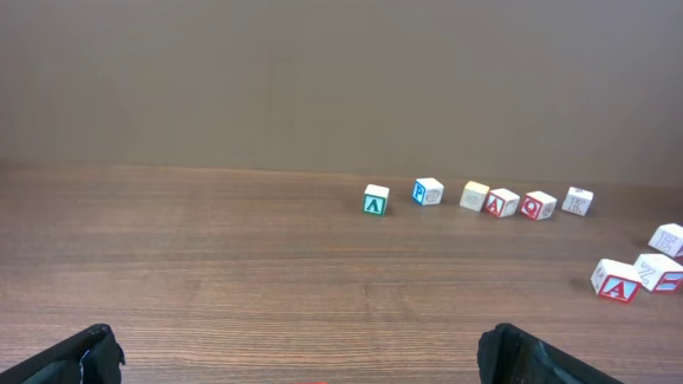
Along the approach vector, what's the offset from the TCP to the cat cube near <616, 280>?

About 241 mm

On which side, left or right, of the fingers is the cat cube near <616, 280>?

Right

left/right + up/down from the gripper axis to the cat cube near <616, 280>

Right: 313 mm and down: 161 mm

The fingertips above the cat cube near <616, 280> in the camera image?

No

